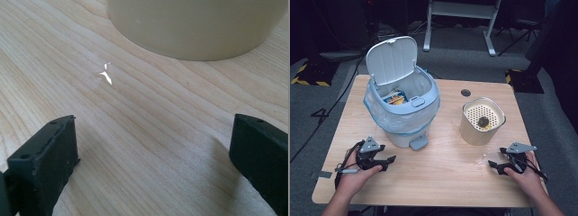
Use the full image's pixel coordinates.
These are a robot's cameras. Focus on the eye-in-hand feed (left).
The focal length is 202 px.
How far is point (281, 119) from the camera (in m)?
0.113
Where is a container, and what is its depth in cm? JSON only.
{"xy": [200, 24], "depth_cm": 10.8}
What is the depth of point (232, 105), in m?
0.118
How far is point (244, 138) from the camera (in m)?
0.081
